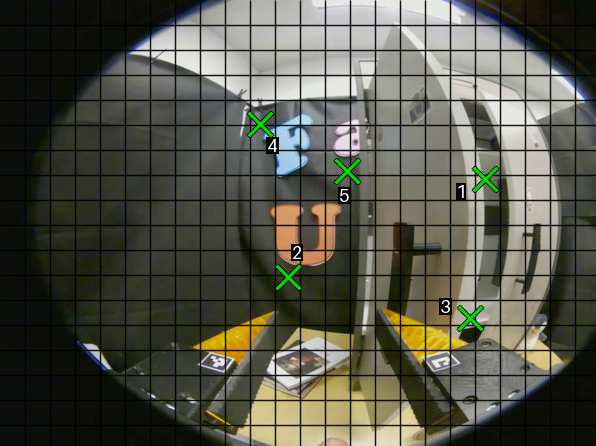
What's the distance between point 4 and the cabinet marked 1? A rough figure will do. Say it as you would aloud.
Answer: One thousand one hundred twenty-three millimetres.
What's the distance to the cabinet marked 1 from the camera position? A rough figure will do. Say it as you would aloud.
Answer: Four hundred twenty-five millimetres.
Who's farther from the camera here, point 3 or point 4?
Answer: Point 4.
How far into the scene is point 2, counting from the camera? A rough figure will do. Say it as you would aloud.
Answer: Nine hundred thirty-one millimetres.
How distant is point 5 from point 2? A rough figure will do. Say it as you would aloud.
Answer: Six hundred thirty-two millimetres.
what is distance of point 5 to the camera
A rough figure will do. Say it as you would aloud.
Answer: Eight hundred sixty-seven millimetres.
